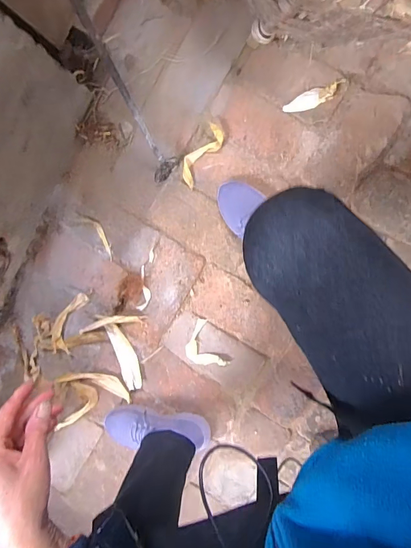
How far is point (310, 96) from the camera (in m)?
0.720
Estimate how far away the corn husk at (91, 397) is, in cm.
85.3
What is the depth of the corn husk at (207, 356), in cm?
80.6
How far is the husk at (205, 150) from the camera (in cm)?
75.7
